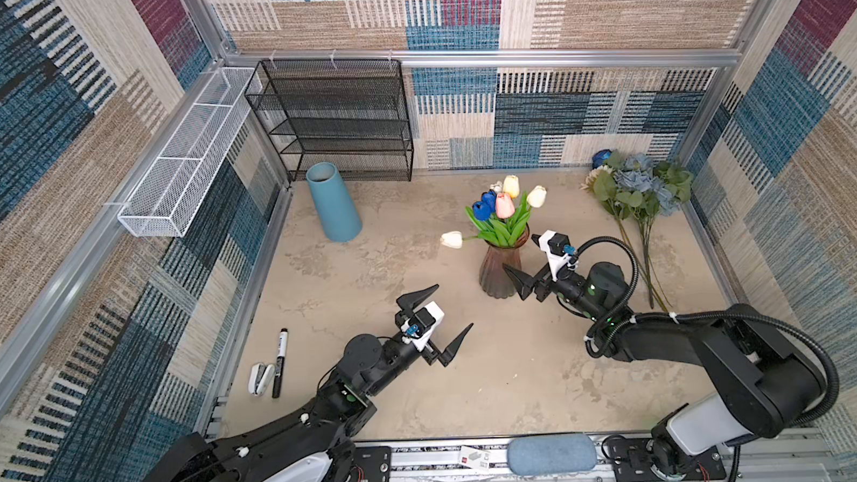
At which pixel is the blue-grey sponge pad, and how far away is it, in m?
(534, 453), 0.735 m
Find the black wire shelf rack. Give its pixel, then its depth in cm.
(352, 117), 112.1 cm
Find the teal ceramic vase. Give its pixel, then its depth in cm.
(341, 221), 105.0 cm
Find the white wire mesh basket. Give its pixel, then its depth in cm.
(167, 199), 71.6 cm
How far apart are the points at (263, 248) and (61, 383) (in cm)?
57.0
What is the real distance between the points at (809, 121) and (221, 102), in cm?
122.2
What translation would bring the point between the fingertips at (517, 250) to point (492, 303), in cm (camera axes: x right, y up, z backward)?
-4.7, -13.6, -11.1
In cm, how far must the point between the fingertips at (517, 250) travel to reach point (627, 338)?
27.3
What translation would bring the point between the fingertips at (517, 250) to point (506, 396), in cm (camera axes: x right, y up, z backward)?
-2.4, -30.1, 0.7
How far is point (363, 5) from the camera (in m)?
0.884
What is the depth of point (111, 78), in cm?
66.1
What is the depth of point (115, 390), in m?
0.656
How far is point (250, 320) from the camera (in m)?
0.951
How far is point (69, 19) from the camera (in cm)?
59.0
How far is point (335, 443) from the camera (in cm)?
60.9
